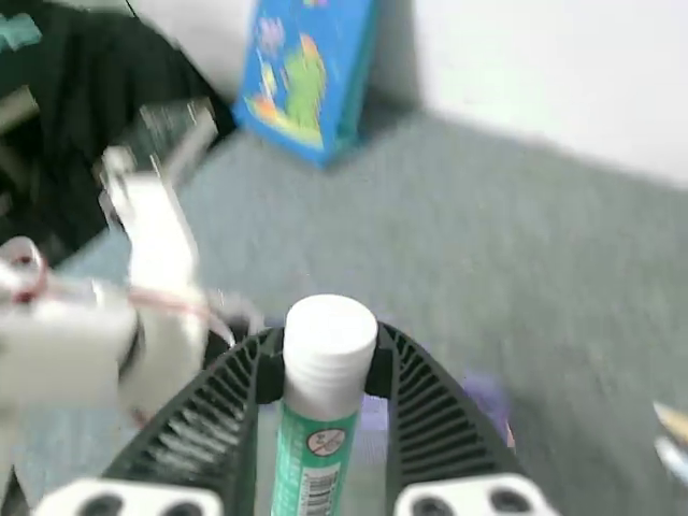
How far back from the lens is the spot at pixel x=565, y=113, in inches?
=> 19.8 inches from the camera.
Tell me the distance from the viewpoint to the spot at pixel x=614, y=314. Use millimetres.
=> About 402 millimetres.
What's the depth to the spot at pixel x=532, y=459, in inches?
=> I'd say 13.4 inches.
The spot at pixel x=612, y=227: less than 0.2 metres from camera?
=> no
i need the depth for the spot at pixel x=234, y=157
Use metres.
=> About 0.705 metres from the camera.
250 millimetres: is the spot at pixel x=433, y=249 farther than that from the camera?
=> yes
